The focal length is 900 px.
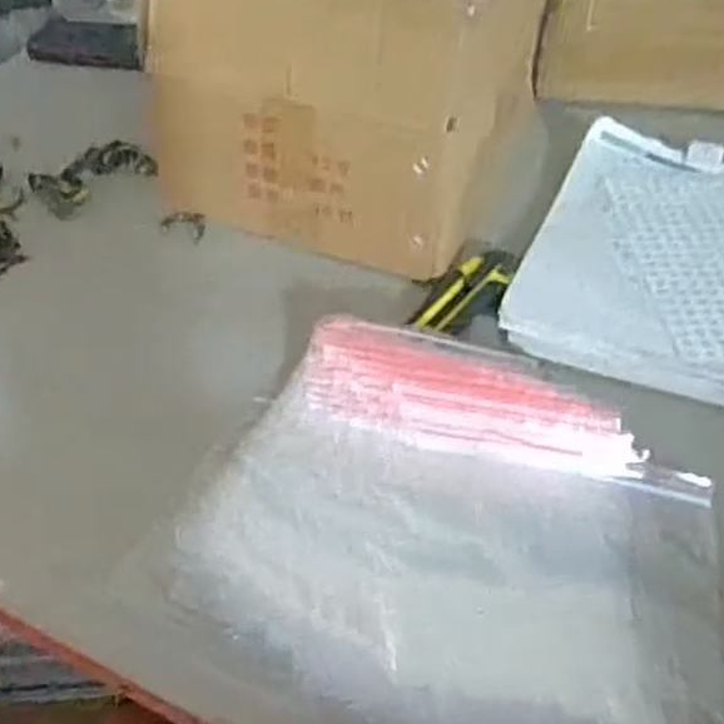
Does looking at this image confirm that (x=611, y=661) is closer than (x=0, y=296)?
Yes

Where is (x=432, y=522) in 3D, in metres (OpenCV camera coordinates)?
(0.039, 0.092, 0.507)

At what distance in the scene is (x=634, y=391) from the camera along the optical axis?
58.8cm

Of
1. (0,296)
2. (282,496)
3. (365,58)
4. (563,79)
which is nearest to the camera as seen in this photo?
(282,496)

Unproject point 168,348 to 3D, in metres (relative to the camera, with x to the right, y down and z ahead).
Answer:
(-0.145, -0.009, 0.659)

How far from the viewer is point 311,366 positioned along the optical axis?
0.599m

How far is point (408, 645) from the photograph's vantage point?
0.452 metres

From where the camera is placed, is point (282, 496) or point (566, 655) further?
point (282, 496)

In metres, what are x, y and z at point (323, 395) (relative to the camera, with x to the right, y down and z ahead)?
(-0.026, 0.023, 0.579)

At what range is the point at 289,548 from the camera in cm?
49.7

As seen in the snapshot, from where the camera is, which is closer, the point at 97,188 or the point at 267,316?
the point at 267,316

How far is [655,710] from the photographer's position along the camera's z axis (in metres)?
0.447

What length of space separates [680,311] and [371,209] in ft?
0.785

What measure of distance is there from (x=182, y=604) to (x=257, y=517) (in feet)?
0.229

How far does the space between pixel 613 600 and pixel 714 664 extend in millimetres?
57

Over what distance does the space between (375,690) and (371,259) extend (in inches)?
13.82

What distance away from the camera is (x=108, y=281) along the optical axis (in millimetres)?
697

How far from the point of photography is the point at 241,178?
0.691 metres

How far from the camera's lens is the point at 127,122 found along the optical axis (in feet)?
3.049

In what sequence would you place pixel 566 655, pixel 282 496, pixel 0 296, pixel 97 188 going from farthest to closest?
pixel 97 188 → pixel 0 296 → pixel 282 496 → pixel 566 655

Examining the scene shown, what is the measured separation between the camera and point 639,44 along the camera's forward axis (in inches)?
34.98

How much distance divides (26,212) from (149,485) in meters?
0.280

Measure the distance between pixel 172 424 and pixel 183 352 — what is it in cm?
6.0
